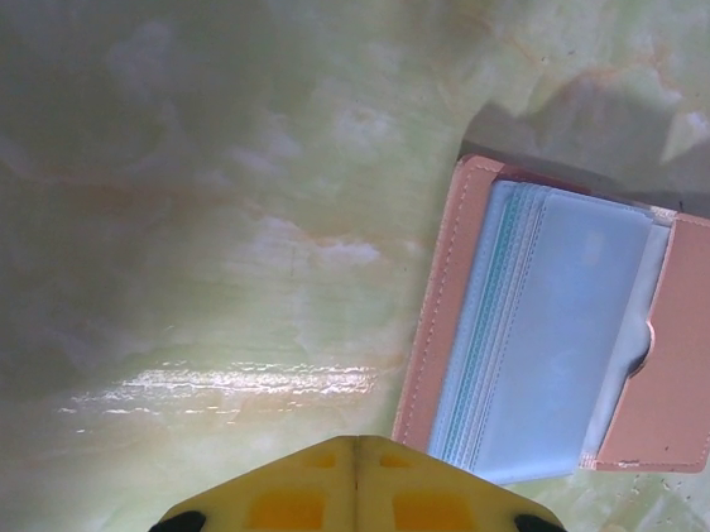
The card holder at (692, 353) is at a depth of eight inches.
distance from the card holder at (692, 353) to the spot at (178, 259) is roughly eight inches
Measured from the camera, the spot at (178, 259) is four inches away.
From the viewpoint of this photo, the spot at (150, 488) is five inches away.
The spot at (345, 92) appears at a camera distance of five inches.
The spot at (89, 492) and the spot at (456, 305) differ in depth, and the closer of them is the spot at (89, 492).
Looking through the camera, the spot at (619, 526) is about ten inches away.
